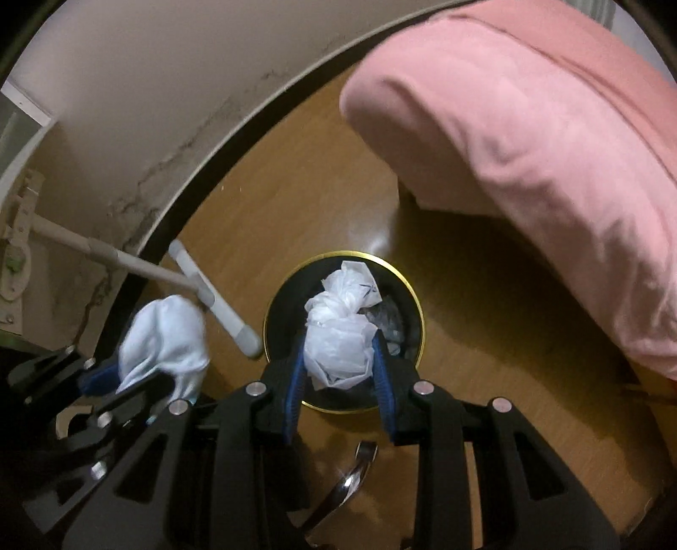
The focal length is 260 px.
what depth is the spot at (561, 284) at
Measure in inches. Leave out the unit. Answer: 19.6
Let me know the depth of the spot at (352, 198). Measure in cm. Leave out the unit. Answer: 68.3
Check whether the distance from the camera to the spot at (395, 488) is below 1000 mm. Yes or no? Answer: yes
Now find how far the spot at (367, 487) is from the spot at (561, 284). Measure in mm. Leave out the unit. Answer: 722
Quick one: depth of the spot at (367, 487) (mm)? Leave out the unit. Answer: 488
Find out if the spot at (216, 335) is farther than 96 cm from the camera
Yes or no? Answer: no
